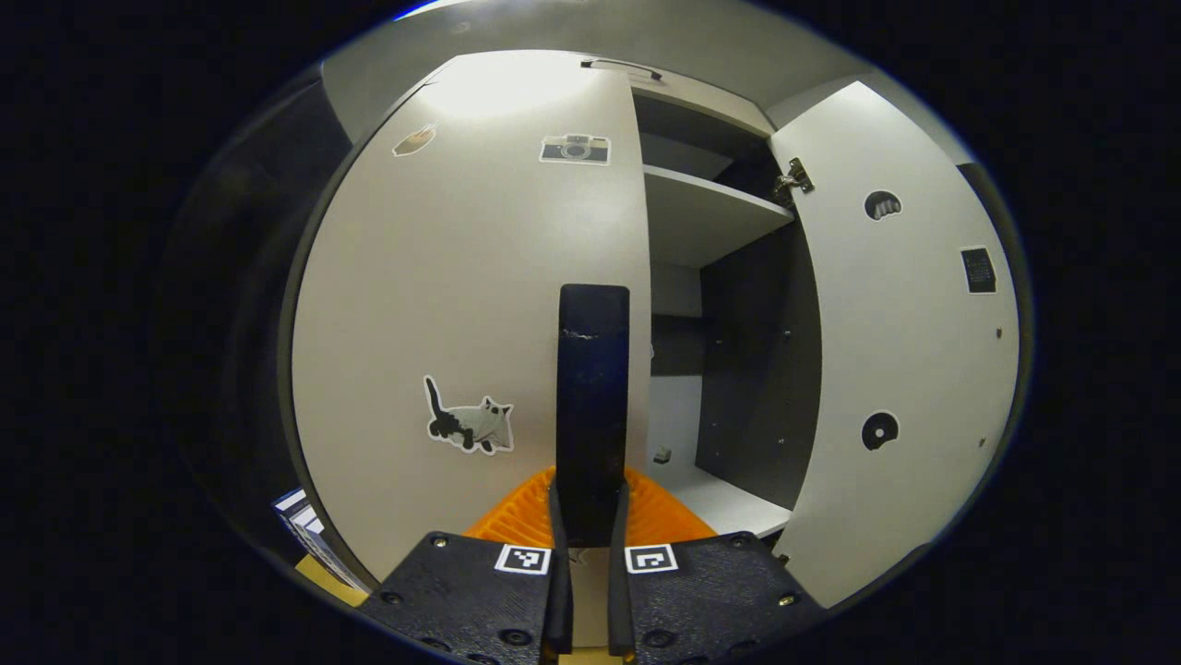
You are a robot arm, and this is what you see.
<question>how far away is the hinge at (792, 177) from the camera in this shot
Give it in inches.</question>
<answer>Close to 9.9 in.</answer>
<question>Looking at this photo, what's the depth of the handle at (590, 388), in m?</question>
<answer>The handle at (590, 388) sits about 0.130 m away.</answer>
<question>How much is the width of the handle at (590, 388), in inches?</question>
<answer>That'd be about 1.3 in.</answer>
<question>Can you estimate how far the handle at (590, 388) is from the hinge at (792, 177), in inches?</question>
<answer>The distance is about 14.8 in.</answer>
